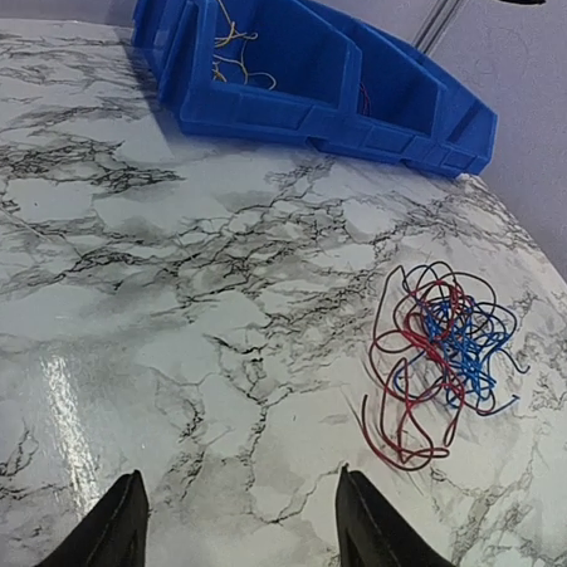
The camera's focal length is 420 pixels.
Straight-line range from the fingertips to the marble: 14.8 cm.
